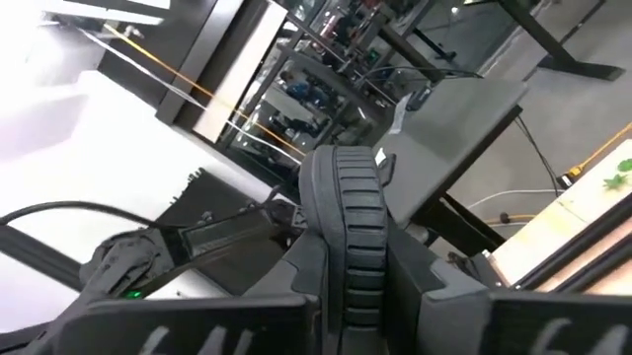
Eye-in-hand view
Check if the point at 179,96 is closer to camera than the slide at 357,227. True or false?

false

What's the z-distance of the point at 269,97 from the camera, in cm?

344.8

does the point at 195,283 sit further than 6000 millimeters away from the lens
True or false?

false

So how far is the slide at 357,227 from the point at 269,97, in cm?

352.4

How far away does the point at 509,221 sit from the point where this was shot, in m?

1.823

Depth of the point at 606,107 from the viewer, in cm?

172.2

